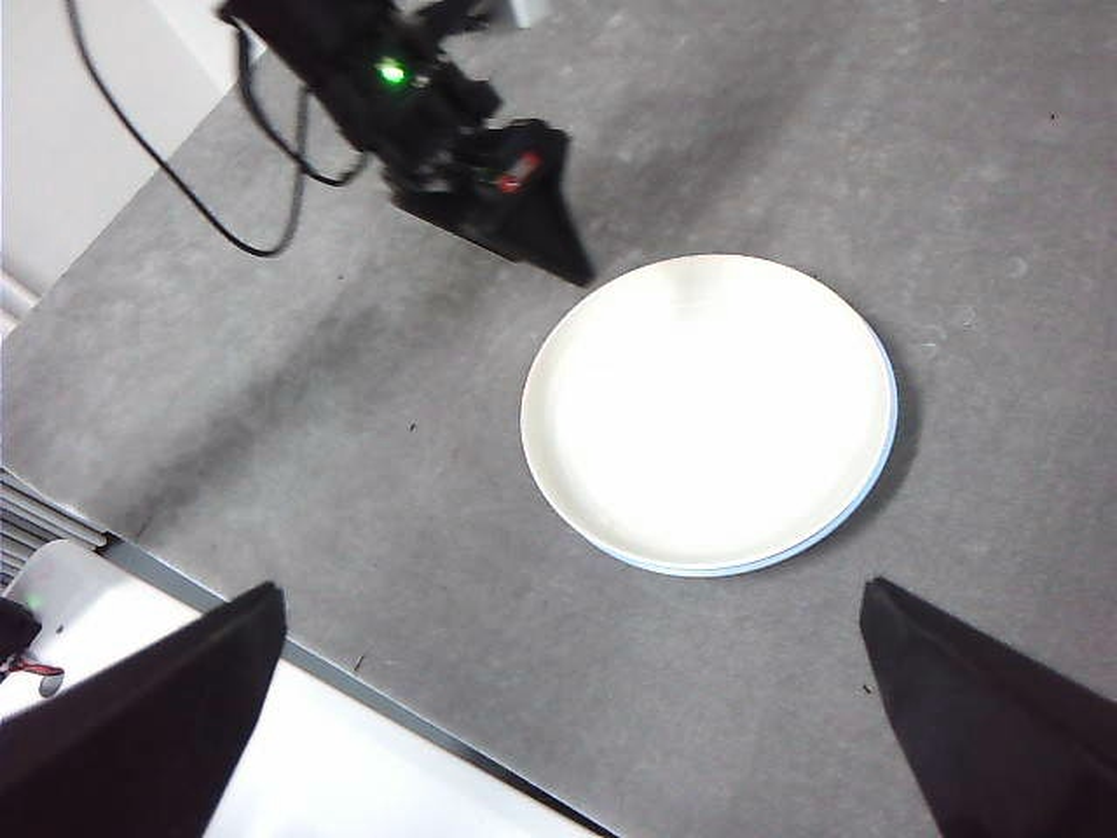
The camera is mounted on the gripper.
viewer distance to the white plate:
18 inches
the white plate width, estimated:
8 inches
